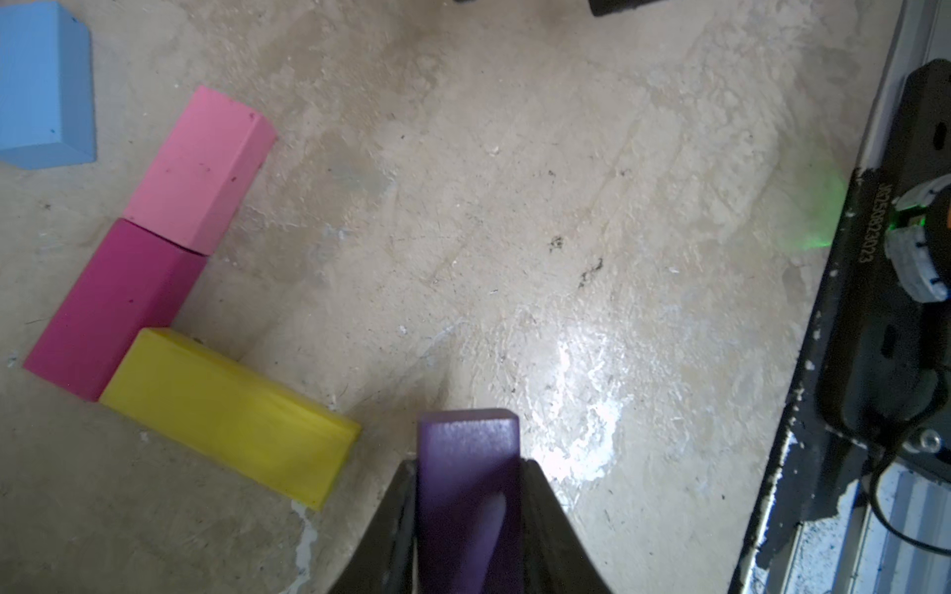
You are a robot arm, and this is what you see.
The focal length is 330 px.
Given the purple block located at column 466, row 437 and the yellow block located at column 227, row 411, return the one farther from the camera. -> The yellow block
